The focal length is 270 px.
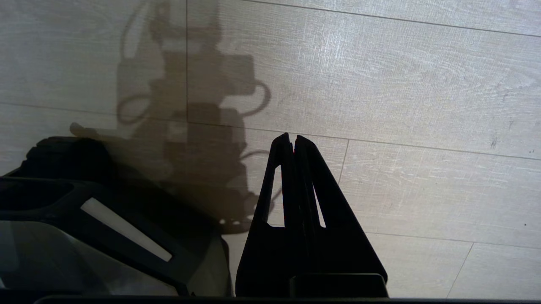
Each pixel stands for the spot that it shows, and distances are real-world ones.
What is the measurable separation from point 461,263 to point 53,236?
2.395ft

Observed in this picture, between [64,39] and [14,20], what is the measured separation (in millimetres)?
71

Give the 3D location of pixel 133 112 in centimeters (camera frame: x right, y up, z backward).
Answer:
(-23.7, 6.8, -46.5)

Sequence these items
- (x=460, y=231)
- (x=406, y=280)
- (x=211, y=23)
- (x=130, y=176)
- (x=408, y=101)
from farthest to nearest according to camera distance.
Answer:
1. (x=406, y=280)
2. (x=460, y=231)
3. (x=130, y=176)
4. (x=408, y=101)
5. (x=211, y=23)

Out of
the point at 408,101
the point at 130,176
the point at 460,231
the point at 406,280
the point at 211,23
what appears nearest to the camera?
the point at 211,23

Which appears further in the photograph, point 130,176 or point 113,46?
point 130,176

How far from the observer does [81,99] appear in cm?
45.6

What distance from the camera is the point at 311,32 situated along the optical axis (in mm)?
412

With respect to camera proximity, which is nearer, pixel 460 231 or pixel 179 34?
pixel 179 34

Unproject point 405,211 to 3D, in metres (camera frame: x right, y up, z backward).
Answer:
(0.265, -0.116, -0.536)

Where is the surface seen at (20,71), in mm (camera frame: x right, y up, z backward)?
(-406, 131, -437)

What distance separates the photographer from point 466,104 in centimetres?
45.3

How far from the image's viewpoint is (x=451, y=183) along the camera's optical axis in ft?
1.683

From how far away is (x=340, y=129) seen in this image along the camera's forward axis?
47.1 centimetres

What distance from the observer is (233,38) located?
1.369 feet

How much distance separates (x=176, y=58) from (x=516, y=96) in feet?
1.843

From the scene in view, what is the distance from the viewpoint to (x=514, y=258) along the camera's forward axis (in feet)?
1.932

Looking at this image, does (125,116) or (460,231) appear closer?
(125,116)

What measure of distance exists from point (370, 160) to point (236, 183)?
0.818ft

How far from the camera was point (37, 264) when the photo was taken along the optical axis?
0.938ft

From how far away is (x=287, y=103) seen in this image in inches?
17.92

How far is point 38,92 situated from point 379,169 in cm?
60.4

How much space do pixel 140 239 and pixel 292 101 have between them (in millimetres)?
299
